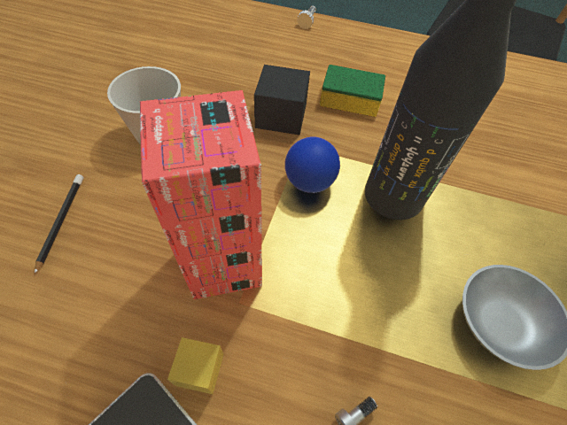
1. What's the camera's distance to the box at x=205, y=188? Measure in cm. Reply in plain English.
23.8 centimeters, roughly.
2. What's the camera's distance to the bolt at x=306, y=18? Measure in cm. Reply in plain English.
64.9 centimeters, roughly.
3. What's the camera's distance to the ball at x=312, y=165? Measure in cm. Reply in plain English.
41.5 centimeters, roughly.
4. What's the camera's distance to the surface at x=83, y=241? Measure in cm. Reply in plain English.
41.7 centimeters, roughly.
